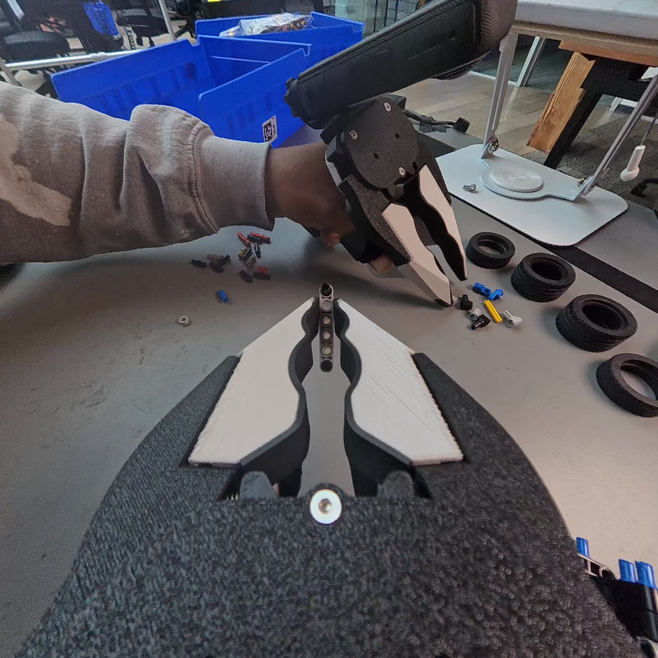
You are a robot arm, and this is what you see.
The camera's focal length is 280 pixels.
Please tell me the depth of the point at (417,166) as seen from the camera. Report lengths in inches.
Its depth is about 8.3 in.

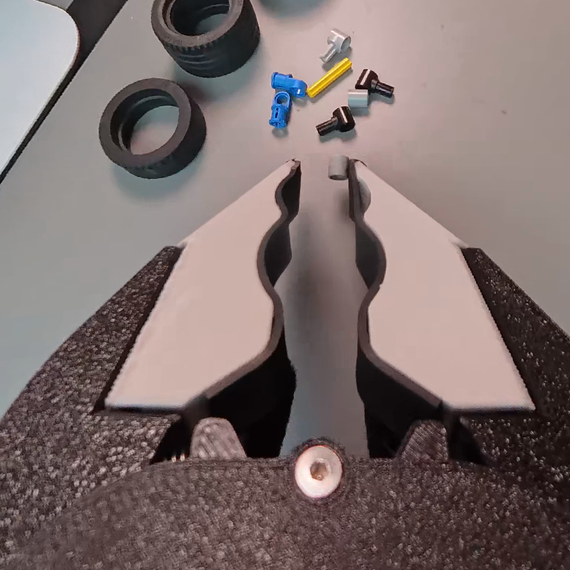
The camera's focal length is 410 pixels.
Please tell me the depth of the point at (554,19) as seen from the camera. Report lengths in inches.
Its depth is about 5.6 in.

